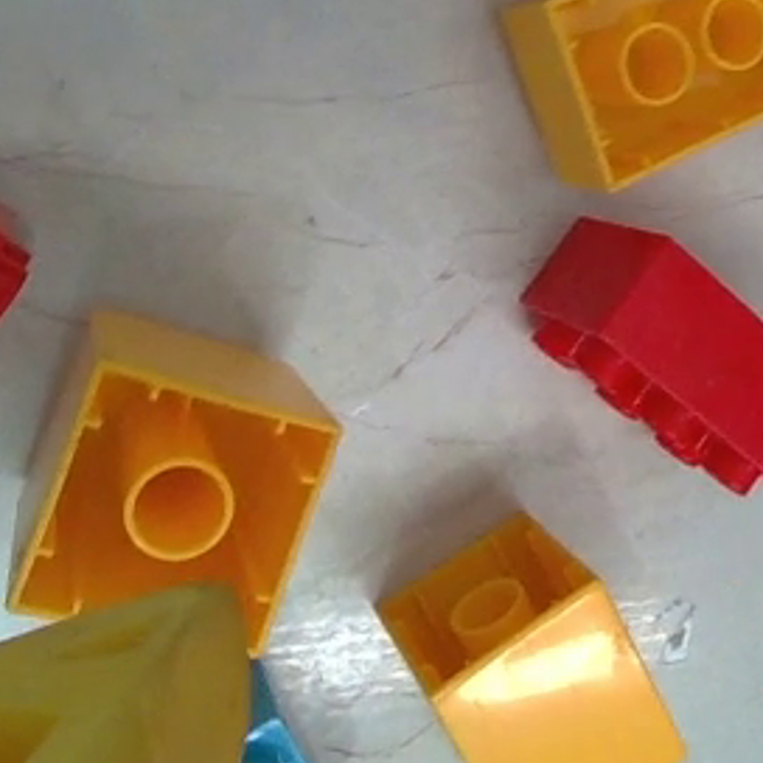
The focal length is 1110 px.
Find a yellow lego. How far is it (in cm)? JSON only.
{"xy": [511, 635], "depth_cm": 17.1}
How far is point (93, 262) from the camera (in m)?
0.167
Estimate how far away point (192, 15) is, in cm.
16.9
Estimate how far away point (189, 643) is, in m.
0.079
